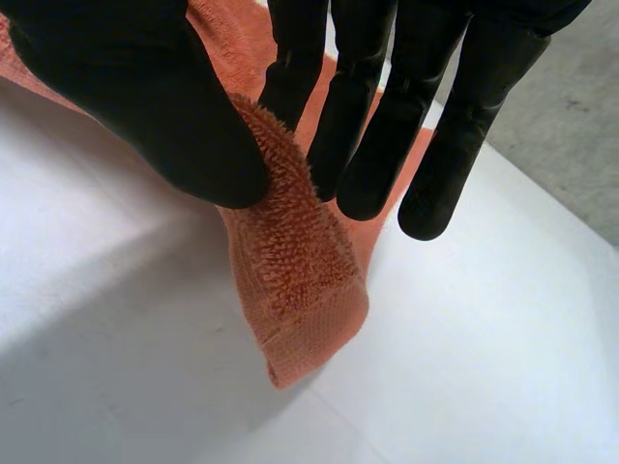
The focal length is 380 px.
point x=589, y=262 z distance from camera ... 17.2 inches.
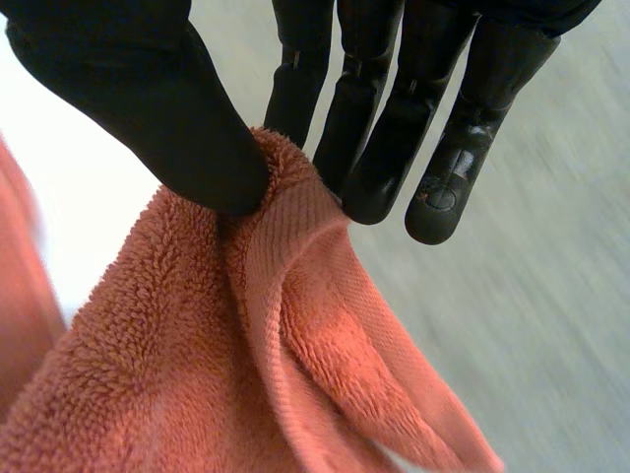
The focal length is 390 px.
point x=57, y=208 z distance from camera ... 12.0 inches.
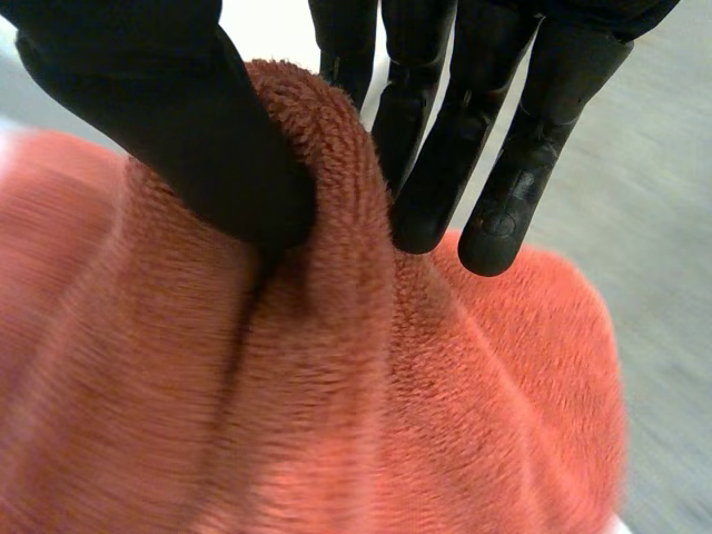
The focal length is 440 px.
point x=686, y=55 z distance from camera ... 20.6 inches.
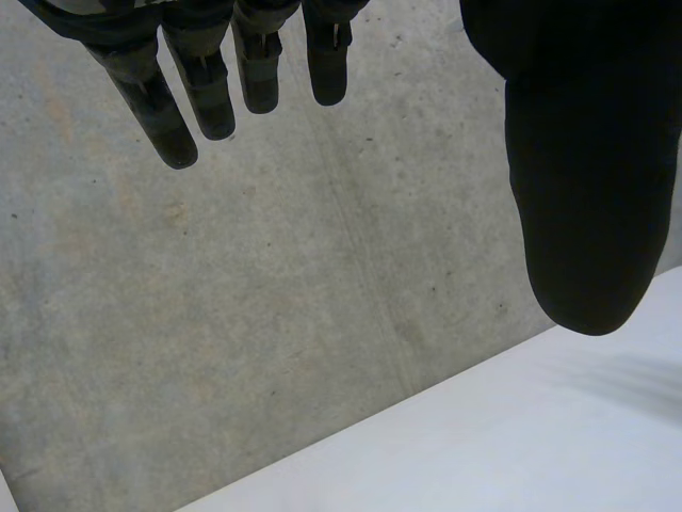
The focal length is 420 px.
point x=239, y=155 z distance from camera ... 24.9 inches.
